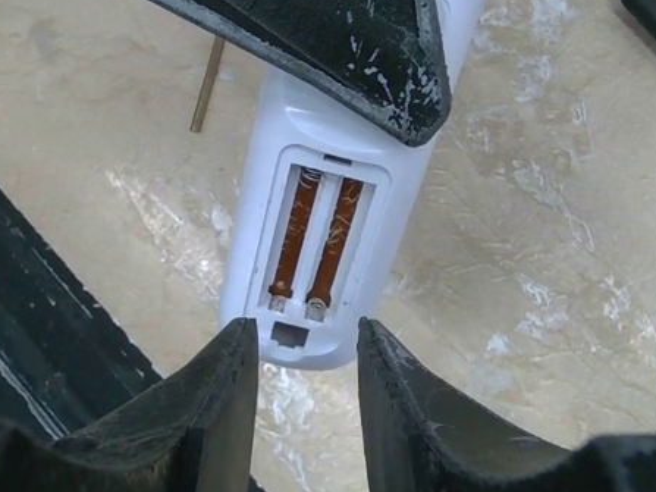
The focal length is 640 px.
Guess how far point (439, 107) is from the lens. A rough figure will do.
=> 13 cm.
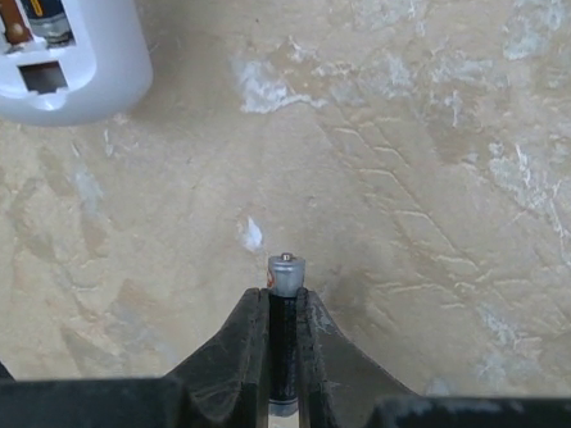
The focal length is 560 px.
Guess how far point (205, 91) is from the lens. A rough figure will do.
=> 18 cm.
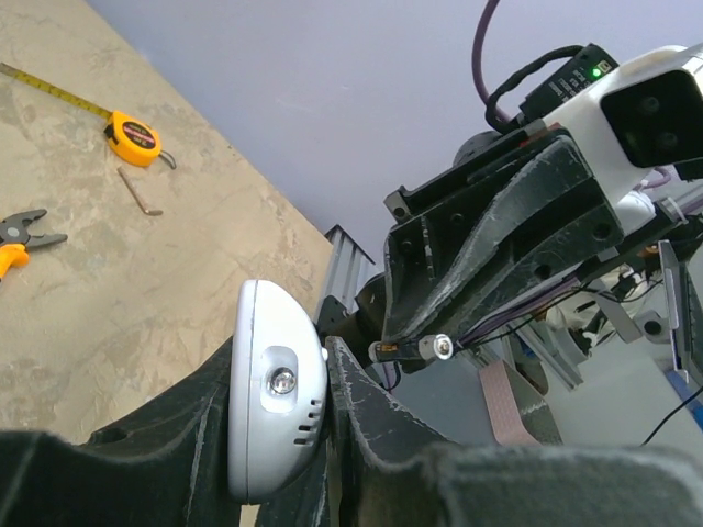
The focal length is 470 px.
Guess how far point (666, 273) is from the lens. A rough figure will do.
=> 65 cm.
